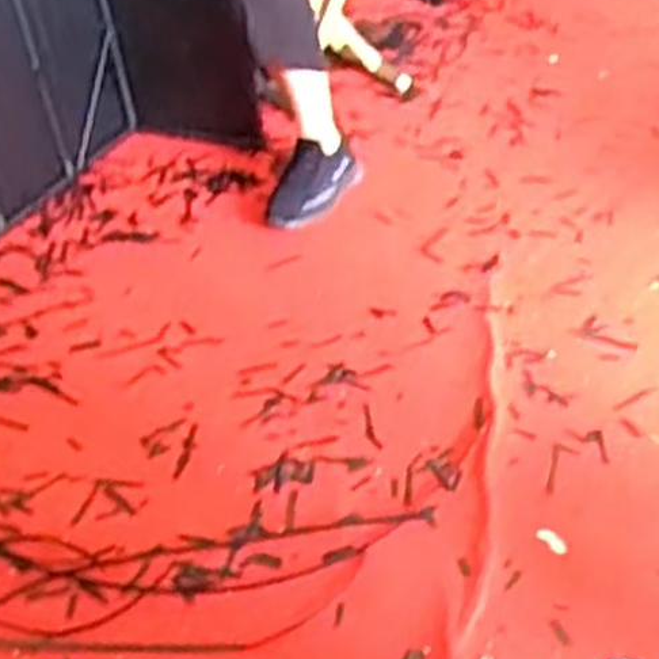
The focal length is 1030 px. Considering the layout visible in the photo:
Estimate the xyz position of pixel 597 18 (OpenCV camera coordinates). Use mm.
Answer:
(578, -660, 2301)

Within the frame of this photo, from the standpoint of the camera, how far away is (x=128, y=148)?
6.550ft

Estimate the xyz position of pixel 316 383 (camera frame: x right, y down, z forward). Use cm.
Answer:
(-1.6, 7.2, 135.7)

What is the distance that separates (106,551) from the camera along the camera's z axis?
1140 millimetres

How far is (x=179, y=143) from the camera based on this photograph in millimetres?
2008

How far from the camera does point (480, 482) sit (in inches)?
46.79

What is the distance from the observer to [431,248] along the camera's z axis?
159.7cm

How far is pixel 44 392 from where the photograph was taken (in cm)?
140.2

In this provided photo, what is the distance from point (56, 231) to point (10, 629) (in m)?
0.845

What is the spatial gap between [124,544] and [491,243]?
0.754m

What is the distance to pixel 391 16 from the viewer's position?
242.2 centimetres

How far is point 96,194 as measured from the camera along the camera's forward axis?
184.4 cm

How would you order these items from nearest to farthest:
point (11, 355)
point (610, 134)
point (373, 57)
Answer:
point (11, 355), point (610, 134), point (373, 57)

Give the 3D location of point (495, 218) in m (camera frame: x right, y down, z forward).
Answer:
(0.264, -0.171, 1.658)

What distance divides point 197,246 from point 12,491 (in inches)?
22.31

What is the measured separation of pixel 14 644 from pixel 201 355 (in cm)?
49.2

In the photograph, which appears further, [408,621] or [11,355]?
[11,355]

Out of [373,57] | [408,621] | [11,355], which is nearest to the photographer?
[408,621]

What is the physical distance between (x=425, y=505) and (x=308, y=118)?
78.1cm

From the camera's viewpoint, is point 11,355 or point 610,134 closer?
point 11,355

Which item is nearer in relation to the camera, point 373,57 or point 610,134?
point 610,134

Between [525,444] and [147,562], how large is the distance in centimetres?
46.5

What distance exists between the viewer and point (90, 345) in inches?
58.77
